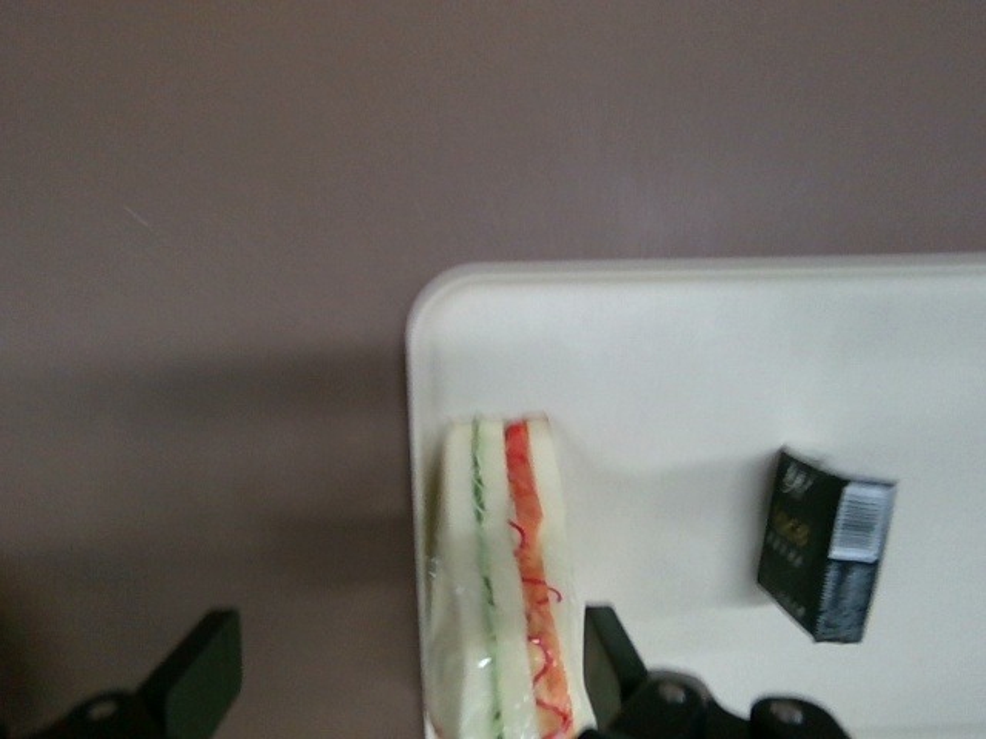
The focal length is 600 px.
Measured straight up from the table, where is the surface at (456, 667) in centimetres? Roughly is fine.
Its height is 9 centimeters.

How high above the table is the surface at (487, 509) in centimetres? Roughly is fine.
Its height is 6 centimeters.

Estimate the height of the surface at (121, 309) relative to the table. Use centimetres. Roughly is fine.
It's 0 centimeters up.

